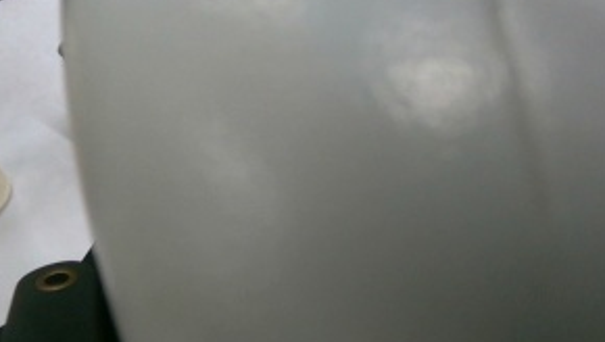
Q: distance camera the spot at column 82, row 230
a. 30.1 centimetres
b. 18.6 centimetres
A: a
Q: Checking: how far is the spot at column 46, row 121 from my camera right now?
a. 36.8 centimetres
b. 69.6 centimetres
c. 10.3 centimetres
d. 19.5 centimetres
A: a
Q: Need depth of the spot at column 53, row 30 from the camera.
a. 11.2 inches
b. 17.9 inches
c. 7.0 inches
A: b
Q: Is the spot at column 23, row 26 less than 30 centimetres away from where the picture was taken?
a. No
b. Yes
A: a
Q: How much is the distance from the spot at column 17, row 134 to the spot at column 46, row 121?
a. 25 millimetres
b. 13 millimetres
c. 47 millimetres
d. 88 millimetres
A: a
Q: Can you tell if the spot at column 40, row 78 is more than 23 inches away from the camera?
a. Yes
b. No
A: b
